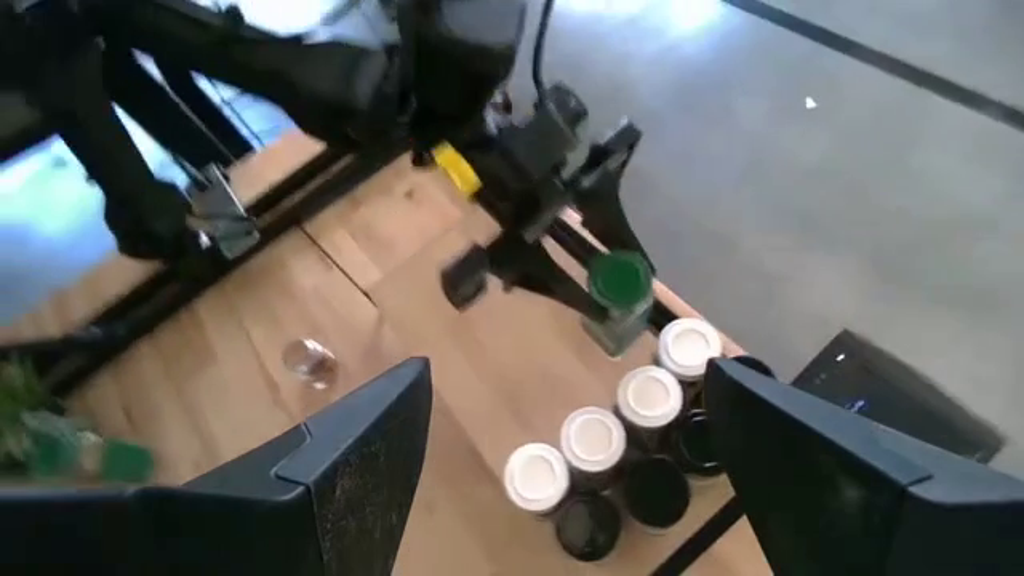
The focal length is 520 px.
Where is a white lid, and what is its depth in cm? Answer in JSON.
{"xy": [592, 426], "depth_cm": 36.4}
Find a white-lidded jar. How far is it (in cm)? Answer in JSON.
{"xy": [535, 464], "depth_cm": 35.9}
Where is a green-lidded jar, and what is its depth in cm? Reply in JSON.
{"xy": [620, 282], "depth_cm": 36.1}
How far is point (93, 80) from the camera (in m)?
0.430
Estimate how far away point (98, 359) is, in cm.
67.2
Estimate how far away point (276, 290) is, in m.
0.682
